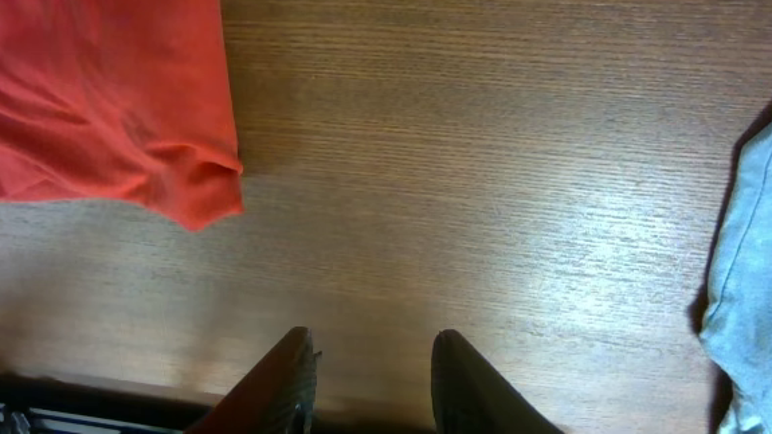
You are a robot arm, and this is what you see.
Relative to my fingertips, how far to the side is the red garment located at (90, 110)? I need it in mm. 149mm left
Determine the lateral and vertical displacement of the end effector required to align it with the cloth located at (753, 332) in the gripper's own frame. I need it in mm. 203mm right, 93mm down
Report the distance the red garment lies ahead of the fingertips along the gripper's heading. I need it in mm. 151mm
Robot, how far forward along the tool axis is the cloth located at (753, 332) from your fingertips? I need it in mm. 108mm
